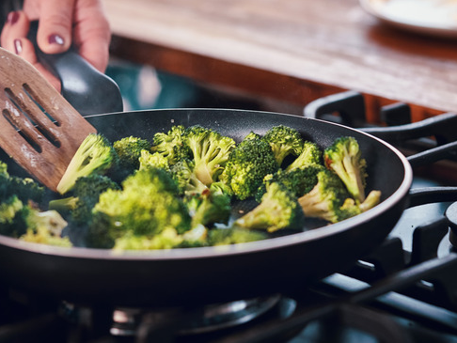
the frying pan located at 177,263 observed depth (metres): 0.61
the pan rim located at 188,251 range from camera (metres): 0.62
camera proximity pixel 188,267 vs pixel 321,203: pixel 188,267
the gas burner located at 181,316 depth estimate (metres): 0.63
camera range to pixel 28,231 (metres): 0.68
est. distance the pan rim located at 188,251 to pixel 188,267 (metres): 0.01
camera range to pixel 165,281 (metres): 0.62
